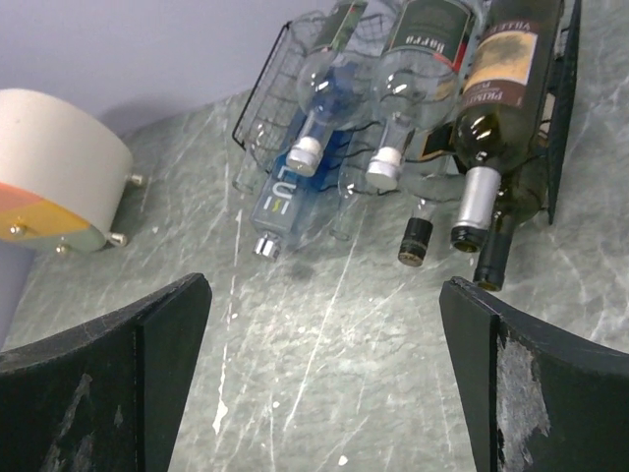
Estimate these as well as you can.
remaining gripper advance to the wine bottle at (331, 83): 0.334m.
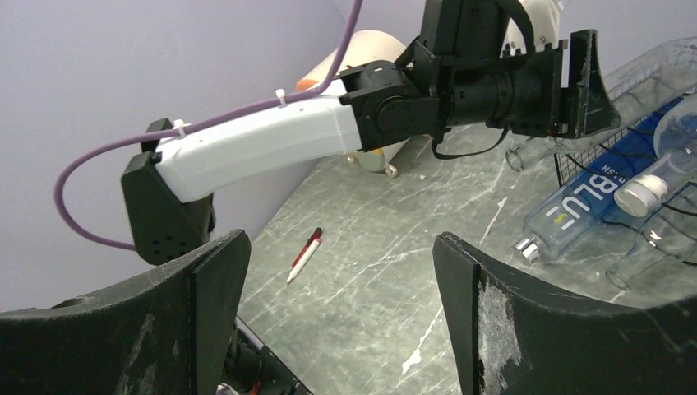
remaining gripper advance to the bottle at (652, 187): 0.139m.
